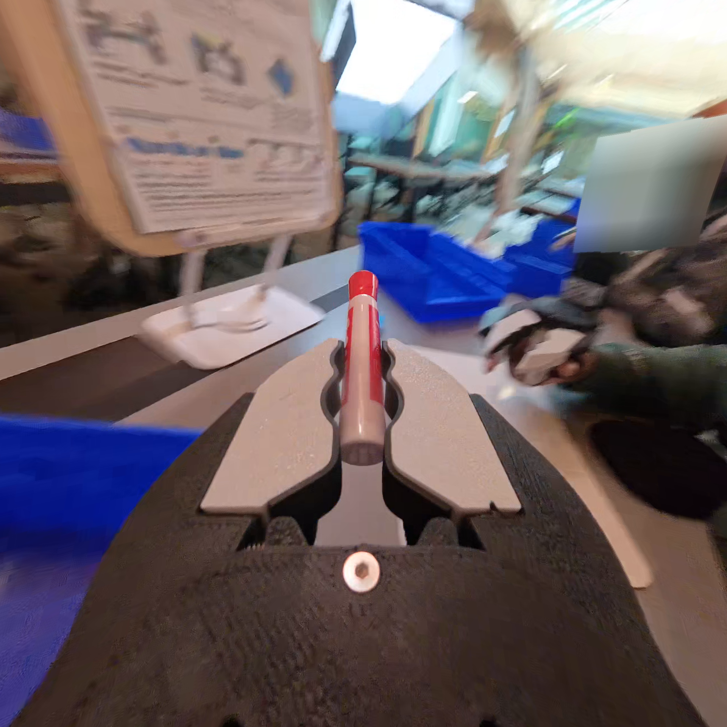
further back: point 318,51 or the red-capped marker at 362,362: Point 318,51
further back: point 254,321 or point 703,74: Point 703,74
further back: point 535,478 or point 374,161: Point 374,161
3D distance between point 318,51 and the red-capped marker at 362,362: 0.50 m
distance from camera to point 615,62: 4.35 m
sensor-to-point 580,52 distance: 4.55 m
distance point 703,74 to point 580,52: 1.60 m
